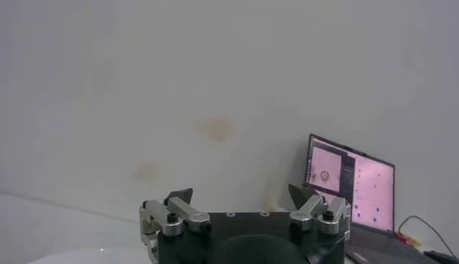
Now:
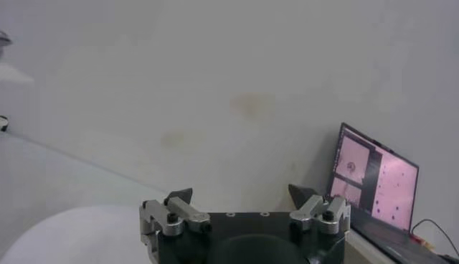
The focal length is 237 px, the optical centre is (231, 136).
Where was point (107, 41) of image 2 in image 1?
[74, 89]
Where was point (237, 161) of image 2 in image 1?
[212, 185]
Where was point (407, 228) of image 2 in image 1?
[390, 228]
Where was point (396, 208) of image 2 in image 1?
[377, 209]
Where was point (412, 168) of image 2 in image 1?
[388, 168]
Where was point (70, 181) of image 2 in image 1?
[44, 229]
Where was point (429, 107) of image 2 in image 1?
[395, 106]
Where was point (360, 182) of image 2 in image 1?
[336, 189]
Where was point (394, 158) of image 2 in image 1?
[368, 160]
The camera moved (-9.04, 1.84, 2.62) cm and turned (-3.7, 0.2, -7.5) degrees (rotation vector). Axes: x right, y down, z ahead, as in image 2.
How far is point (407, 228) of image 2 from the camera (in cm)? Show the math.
Match in image 1: (390, 228)
Lens distortion: small
Corrected for the turn = (390, 228) rotated by (3.7, -0.2, 7.5) degrees = (373, 230)
Parallax in x = 373 - 407 = -34 px
Pixels from centre = 373 - 231 = 142 px
Depth = (focal length * move right - pixels from centre * move ahead) / parallax = (237 * (-9.04) - 142 * 2.62) / (-34) = (-2142.48 - 372.04) / (-34) = -2514.52 / (-34) = 74.0 cm
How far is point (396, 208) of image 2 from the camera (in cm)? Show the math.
Match in image 1: (377, 209)
Lens distortion: small
Corrected for the turn = (377, 209) rotated by (3.7, -0.2, 7.5) degrees = (363, 210)
Parallax in x = 363 - 396 = -33 px
Pixels from centre = 363 - 231 = 132 px
Depth = (focal length * move right - pixels from centre * move ahead) / parallax = (237 * (-9.04) - 132 * 2.62) / (-33) = (-2142.48 - 345.84) / (-33) = -2488.32 / (-33) = 75.4 cm
